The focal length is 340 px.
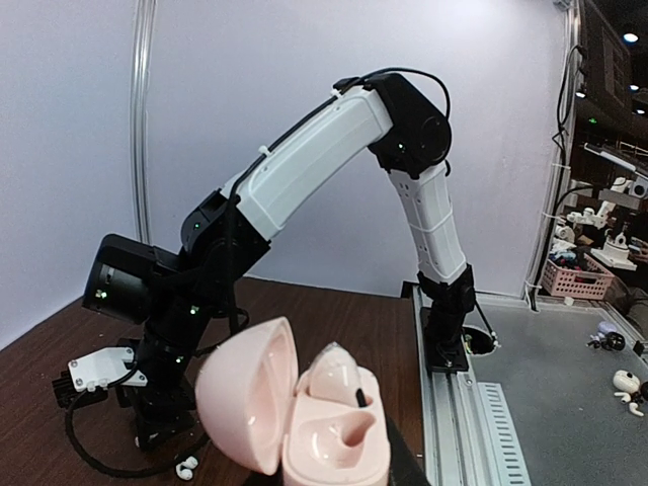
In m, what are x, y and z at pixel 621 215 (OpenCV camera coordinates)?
(1.065, -0.141, 0.941)

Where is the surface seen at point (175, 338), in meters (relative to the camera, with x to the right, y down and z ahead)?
(-0.145, 0.079, 0.285)

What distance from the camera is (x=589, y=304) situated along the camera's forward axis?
2.379 feet

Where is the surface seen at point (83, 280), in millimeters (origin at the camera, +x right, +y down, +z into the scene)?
(-574, 63, 639)

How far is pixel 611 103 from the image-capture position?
484 millimetres

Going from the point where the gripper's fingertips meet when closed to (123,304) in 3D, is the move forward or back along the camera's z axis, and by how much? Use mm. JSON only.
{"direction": "forward", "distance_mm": 155}

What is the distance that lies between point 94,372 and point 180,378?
0.293 feet

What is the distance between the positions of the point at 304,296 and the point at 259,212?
0.441 m

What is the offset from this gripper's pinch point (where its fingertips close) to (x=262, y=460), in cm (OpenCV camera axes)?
(-1.4, -1.3, -3.7)

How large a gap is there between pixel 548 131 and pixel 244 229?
2.224ft

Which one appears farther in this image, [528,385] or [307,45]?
[307,45]

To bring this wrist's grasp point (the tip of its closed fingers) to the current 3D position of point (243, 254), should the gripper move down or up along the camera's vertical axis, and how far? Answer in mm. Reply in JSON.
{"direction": "up", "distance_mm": 52}

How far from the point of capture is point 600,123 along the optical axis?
1.712 feet

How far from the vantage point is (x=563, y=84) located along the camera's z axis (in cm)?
54.7

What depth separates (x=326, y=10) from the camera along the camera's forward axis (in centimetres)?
60.9

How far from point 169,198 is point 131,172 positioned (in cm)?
13.2

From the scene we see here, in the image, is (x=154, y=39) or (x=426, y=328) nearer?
(x=426, y=328)

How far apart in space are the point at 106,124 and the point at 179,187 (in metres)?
0.255

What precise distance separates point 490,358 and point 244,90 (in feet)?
2.447

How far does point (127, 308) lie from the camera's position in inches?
9.90

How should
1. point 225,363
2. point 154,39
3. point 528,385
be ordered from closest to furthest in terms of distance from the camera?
point 225,363, point 528,385, point 154,39

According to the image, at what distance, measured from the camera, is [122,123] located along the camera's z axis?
70.5 cm

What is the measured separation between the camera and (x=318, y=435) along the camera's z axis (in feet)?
0.204

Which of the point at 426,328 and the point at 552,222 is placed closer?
the point at 426,328

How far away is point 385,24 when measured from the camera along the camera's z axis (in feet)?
1.967

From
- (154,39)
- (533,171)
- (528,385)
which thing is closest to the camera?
(528,385)

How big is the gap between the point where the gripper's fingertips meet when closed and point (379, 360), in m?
0.445
